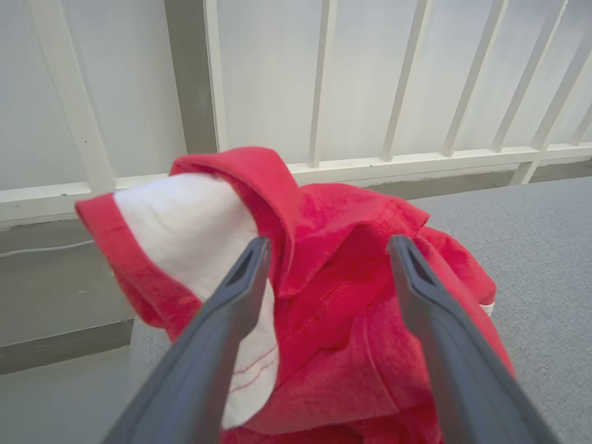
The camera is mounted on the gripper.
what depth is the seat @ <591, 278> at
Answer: Looks like 252mm.
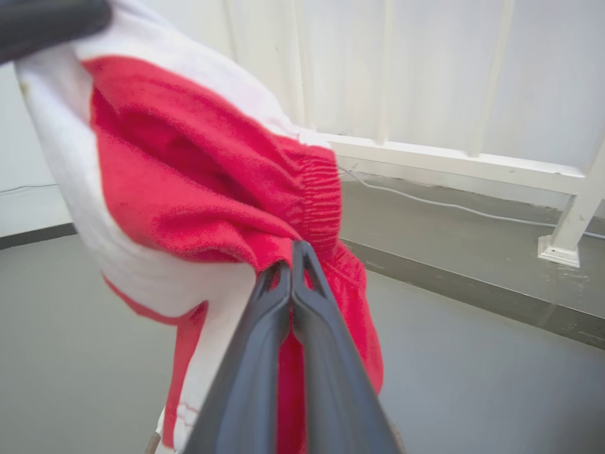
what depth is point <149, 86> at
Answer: Looks like 94mm.
